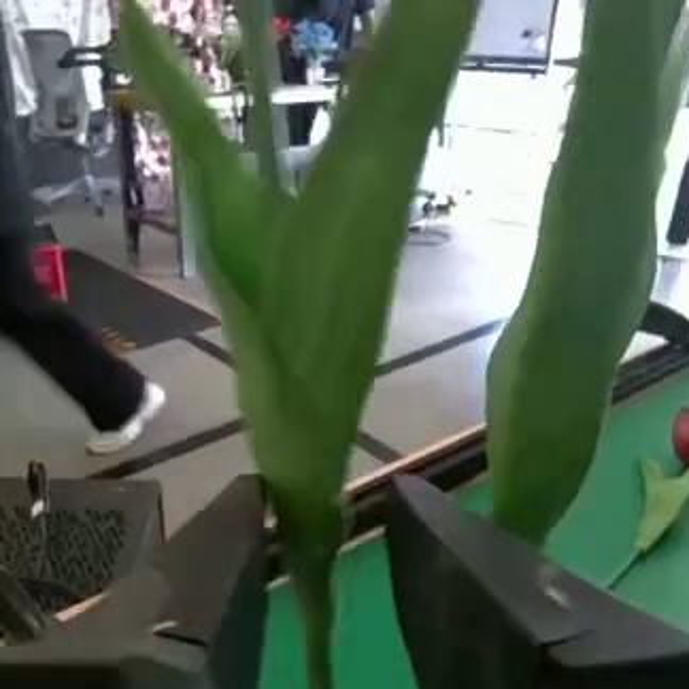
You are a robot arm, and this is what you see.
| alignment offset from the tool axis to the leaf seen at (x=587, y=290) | 3.2 cm to the right and 3.7 cm up. |
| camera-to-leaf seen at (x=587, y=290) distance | 8.9 cm. |
